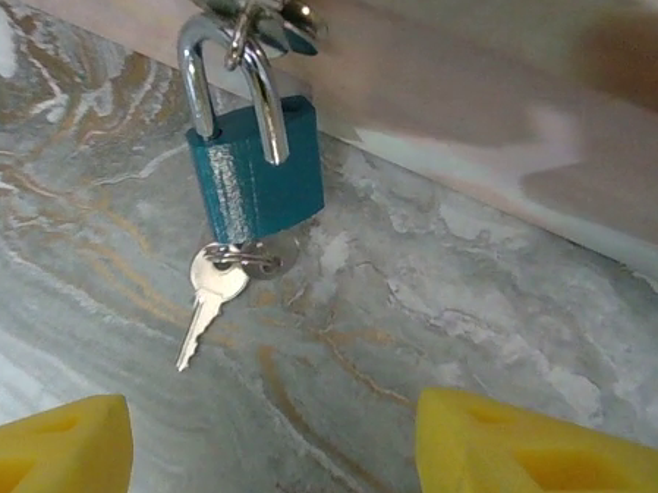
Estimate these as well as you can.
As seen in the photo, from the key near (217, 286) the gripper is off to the right.
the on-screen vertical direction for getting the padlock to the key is down
